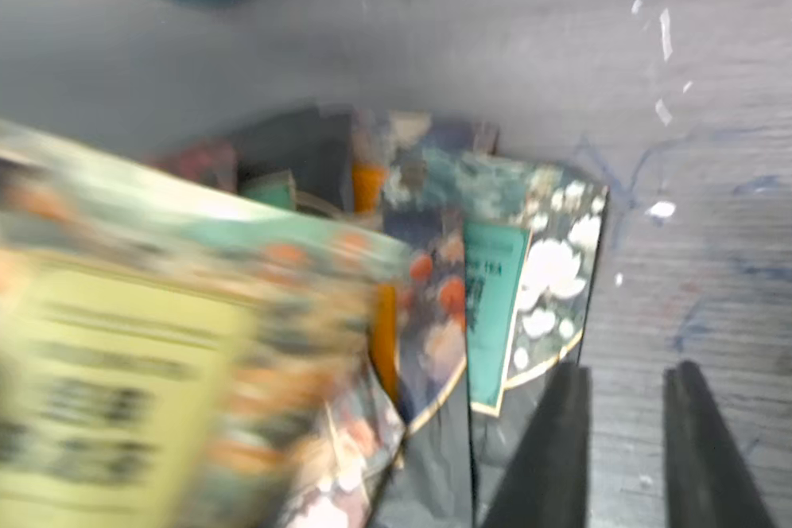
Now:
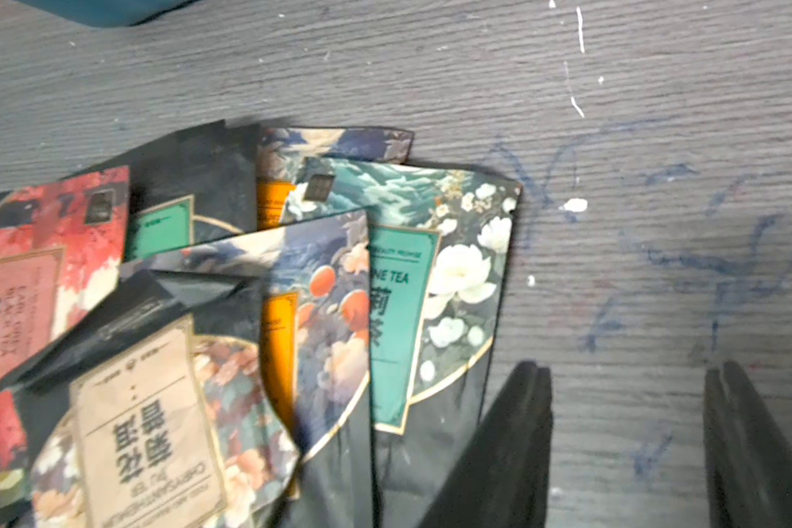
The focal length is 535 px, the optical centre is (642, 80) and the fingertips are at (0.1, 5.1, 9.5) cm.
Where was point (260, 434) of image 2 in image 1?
[368, 407]
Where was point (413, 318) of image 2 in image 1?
[507, 308]
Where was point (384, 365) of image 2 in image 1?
[479, 350]
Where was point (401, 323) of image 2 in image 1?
[496, 312]
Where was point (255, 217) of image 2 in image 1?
[352, 199]
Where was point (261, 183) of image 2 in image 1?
[356, 169]
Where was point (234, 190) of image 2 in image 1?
[332, 173]
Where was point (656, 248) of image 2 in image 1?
[744, 257]
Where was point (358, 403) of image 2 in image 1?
[456, 384]
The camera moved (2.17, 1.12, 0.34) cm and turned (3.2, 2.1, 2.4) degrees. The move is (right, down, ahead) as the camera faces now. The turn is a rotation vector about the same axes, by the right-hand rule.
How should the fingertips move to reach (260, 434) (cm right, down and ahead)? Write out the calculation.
In image 1: (368, 407)
Lens distortion: small
Without the rotation = (368, 407) rotated by (-3.2, -2.1, -2.4) degrees = (347, 469)
Disparity in x = 347 - 260 = 87 px
Pixels from centre = 347 - 642 = -295 px
Depth = (focal length · move right - pixels from centre · move ahead) / disparity = (535 · 2.17 - (-295) · 0.34) / 87 = (1160.95 - (-100.3)) / 87 = 1261.25 / 87 = 14.5 cm
Right of the camera ≈ -10.4 cm
Down from the camera ≈ 9.0 cm
From the fingertips = (right, down, depth) - fingertips = (-10.4, 9.0, 14.5) - (0.1, 5.1, 9.5) = (-10.5, 3.9, 5.0) cm
Would closing now pinch that exact spot? no
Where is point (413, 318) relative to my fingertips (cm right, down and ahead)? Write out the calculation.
In image 1: (507, 308)
Lens distortion: small
Without the rotation = (507, 308) rotated by (-3.2, -2.1, -2.4) degrees = (493, 353)
Disparity in x = 493 - 413 = 80 px
Pixels from centre = 493 - 642 = -149 px
Depth = (focal length · move right - pixels from centre · move ahead) / disparity = (535 · 2.17 - (-149) · 0.34) / 80 = (1160.95 - (-50.66)) / 80 = 1211.61 / 80 = 15.1 cm
Right of the camera ≈ -6.5 cm
Down from the camera ≈ 6.3 cm
From the fingertips = (right, down, depth) - fingertips = (-6.5, 6.3, 15.1) - (0.1, 5.1, 9.5) = (-6.6, 1.2, 5.6) cm
Would closing now pinch that exact spot? no
